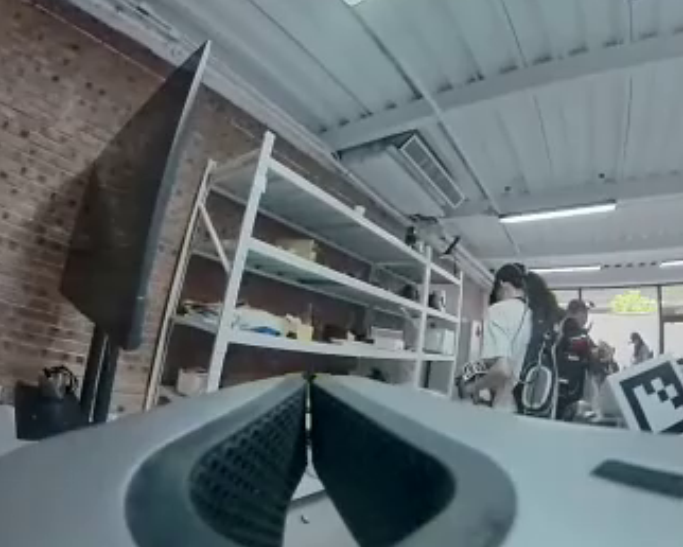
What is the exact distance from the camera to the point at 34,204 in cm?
111.3

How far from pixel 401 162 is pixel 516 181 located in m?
1.470

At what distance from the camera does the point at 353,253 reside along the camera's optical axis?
299.1 centimetres

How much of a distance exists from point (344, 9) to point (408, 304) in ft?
7.004

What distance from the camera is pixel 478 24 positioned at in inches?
58.52

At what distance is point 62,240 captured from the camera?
1237 mm

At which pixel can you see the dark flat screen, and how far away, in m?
(136, 204), 0.613 m

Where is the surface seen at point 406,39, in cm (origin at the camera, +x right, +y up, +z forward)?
(44.5, 144.7, 167.7)

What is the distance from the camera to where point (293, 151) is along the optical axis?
2453 millimetres

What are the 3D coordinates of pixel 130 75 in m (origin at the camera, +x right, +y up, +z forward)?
(-1.227, 1.138, 1.399)

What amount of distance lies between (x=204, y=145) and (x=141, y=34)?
0.811 m

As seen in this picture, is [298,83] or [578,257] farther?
[578,257]

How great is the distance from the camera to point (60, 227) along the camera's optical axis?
4.017ft

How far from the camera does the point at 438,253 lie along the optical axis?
3.899m

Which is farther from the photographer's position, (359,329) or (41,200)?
(359,329)

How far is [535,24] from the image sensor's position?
4.595 feet

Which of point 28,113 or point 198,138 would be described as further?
point 198,138

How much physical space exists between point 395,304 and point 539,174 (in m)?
2.042
